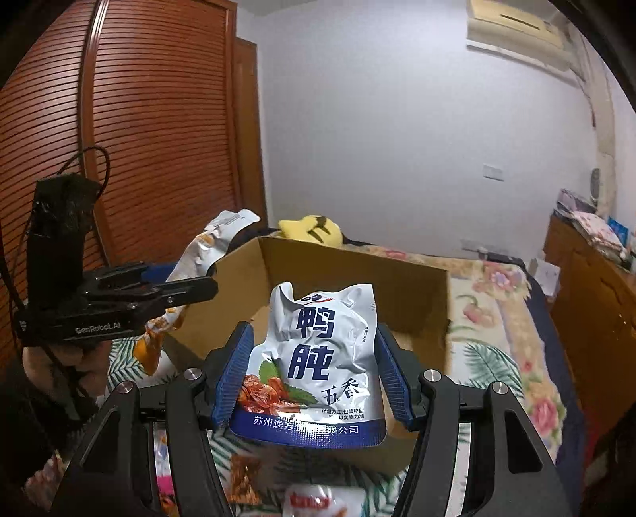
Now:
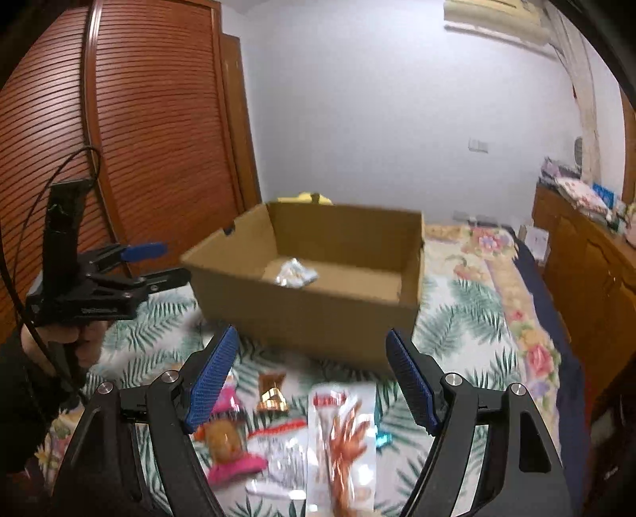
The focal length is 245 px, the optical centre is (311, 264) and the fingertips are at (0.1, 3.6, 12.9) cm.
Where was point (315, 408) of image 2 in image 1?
[292, 507]
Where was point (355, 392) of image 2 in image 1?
[341, 496]
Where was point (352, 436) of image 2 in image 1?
out of view
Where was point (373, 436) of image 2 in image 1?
out of view
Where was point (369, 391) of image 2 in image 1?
[357, 497]
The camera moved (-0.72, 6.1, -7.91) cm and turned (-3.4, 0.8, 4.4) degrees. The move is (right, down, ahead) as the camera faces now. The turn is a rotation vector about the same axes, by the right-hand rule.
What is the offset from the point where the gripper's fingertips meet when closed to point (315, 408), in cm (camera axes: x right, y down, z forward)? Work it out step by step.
In image 1: (292, 507)
Lens distortion: too large to triangulate
Depth ~ 23.1 cm
Right of the camera ~ 0.5 cm
Down from the camera ~ 15.5 cm
From the fingertips = (right, down, depth) - fingertips = (0.5, 15.5, 23.1) - (0.1, 3.6, 12.9) = (0.4, 11.9, 10.2) cm
If I closed now, would that point be between the fingertips? no
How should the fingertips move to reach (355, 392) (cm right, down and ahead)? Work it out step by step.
In image 1: (341, 496)
Lens distortion: too large to triangulate
Depth ~ 23.2 cm
Right of the camera ~ 4.7 cm
Down from the camera ~ 13.6 cm
From the fingertips = (right, down, depth) - fingertips = (4.7, 13.6, 23.2) - (0.1, 3.6, 12.9) = (4.6, 10.0, 10.3) cm
If I closed now, would that point be between the fingertips? no
